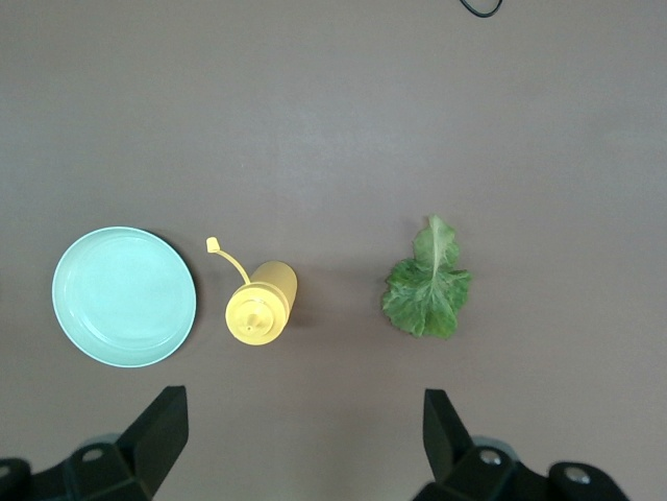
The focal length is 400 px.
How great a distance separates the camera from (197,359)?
23.06 inches

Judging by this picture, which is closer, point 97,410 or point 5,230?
point 5,230

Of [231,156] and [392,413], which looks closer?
[231,156]

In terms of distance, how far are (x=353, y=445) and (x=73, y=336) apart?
431 mm

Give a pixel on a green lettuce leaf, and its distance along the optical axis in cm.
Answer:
[427,297], 55.6 cm

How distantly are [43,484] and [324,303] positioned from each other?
47.5cm

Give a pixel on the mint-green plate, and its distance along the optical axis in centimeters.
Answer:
(122,297), 56.6 centimeters

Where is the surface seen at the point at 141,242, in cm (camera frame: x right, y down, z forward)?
(-26.7, -1.3, 55.1)

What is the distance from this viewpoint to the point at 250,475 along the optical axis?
0.610m

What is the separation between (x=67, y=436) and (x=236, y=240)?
0.401 m

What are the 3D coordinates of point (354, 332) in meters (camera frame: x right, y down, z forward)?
(0.027, 0.114, 0.578)

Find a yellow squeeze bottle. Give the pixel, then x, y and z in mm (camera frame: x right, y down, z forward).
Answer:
[261,303], at (-74, 50, 396)

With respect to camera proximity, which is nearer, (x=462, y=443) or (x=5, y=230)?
(x=462, y=443)

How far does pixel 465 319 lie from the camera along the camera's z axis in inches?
22.60

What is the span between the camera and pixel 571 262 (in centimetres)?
56.1

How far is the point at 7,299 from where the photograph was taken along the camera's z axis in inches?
22.67

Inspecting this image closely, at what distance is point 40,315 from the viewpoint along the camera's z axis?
57.9 cm

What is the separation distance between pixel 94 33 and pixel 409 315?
566mm

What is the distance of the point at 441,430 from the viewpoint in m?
0.121

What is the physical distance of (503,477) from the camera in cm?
9.7
